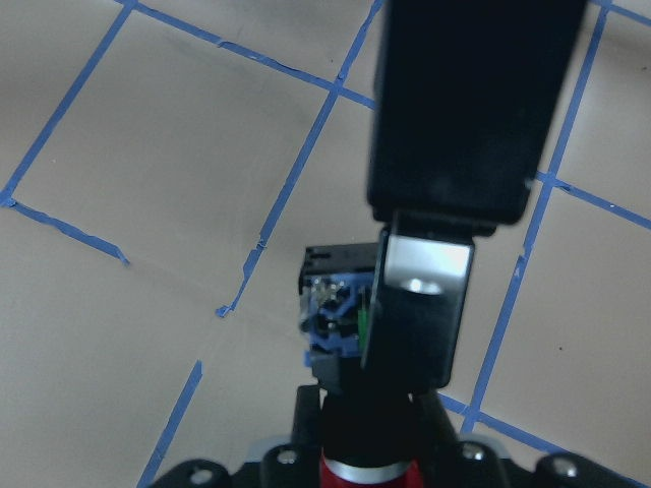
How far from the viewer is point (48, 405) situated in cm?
40.4

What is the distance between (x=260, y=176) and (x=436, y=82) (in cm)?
38.2

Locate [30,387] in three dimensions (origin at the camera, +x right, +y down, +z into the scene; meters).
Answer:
(-0.258, 0.123, 0.406)

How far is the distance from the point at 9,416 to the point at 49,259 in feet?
0.452

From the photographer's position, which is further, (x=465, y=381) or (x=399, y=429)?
(x=465, y=381)

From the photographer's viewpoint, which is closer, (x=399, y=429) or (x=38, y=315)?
(x=399, y=429)

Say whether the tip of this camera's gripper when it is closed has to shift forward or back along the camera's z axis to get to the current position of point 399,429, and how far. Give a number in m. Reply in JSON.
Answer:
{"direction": "back", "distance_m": 0.020}

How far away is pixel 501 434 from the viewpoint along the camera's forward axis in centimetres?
42.2

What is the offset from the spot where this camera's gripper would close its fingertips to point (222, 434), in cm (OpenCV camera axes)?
(-10.4, 10.6, 24.7)

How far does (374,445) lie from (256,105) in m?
0.411

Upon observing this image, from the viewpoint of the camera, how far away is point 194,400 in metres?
0.412

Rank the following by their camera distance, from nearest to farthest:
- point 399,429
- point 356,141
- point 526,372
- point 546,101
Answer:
point 546,101 → point 399,429 → point 526,372 → point 356,141

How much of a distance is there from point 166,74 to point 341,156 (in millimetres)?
200

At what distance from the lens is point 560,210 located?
0.477m

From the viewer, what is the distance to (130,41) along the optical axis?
1.618 ft

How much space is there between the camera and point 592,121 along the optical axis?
50.5 centimetres

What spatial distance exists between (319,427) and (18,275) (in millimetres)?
408

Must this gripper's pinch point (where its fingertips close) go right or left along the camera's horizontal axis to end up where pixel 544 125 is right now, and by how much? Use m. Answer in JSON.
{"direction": "right", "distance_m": 0.032}

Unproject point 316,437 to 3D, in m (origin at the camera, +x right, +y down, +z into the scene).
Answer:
(-0.003, 0.051, 0.125)

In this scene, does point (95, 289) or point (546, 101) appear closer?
point (546, 101)

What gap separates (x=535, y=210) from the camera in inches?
18.72

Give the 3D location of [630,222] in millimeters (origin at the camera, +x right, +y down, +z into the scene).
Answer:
(308, -24, 479)

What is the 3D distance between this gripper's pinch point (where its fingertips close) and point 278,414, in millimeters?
275

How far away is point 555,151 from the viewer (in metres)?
0.492

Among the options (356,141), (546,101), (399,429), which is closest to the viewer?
(546,101)

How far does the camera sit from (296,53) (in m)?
0.503

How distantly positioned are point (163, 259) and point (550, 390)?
1.242 feet
